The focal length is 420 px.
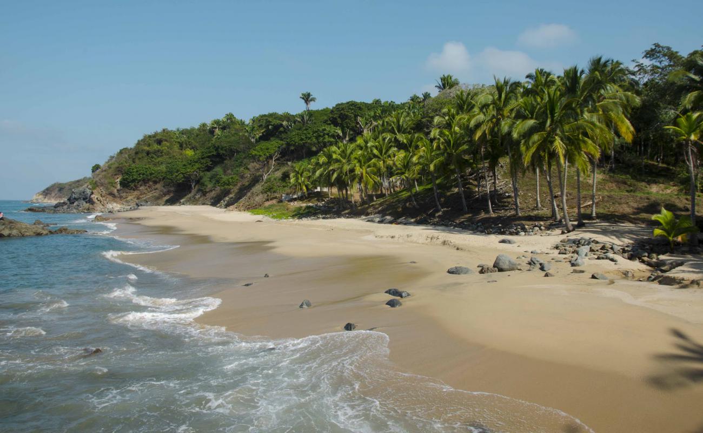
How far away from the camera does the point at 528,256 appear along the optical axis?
58.4ft

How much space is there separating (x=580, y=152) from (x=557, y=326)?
17.0 meters

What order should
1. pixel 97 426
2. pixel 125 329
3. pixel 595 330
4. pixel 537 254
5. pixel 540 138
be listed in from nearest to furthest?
pixel 97 426, pixel 595 330, pixel 125 329, pixel 537 254, pixel 540 138

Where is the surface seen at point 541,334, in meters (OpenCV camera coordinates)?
(3.90, 2.42, 8.58)

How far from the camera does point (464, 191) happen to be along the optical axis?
37.9 meters

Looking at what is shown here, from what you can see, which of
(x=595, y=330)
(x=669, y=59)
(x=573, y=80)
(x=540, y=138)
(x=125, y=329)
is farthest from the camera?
(x=669, y=59)

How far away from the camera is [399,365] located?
26.1 feet

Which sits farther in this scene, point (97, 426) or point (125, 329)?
point (125, 329)

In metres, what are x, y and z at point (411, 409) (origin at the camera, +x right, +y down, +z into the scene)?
(0.92, 2.95, 6.37)

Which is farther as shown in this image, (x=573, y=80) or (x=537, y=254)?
(x=573, y=80)

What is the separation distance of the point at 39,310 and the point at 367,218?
29.6m

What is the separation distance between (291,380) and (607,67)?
3362cm

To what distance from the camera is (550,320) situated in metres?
9.30

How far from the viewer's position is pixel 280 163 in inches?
3147

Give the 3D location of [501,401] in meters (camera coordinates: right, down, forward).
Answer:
(2.28, 2.82, 6.34)

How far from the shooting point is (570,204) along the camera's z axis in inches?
1099

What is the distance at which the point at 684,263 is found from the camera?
14117 mm

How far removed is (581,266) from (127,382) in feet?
46.4

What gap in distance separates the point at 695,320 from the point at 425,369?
5644mm

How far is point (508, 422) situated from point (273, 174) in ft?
237

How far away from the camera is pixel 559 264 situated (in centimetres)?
1548

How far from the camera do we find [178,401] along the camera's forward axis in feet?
23.6

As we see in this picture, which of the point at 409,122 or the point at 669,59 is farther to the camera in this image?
the point at 409,122
